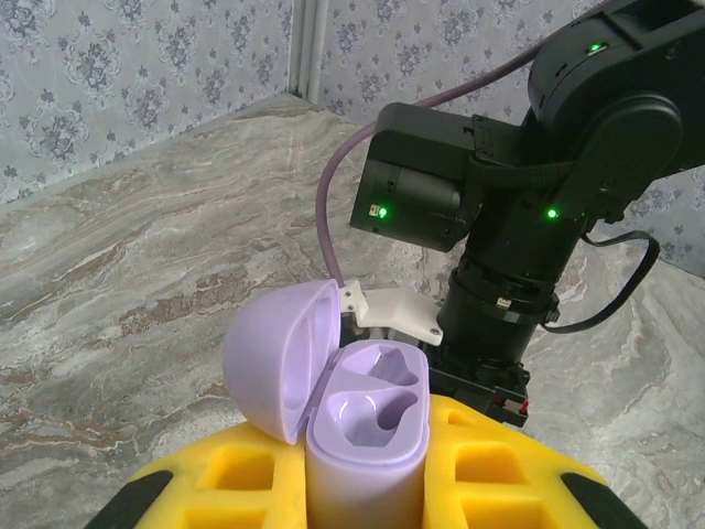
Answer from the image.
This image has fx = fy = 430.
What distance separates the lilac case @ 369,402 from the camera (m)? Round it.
~0.08 meters
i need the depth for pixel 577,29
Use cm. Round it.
~18 centimeters
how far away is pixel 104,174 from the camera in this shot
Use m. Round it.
~0.50 meters
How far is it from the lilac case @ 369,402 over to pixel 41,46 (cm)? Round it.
~52 centimeters
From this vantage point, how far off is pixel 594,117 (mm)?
~168 millimeters
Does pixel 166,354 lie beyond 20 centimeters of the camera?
yes
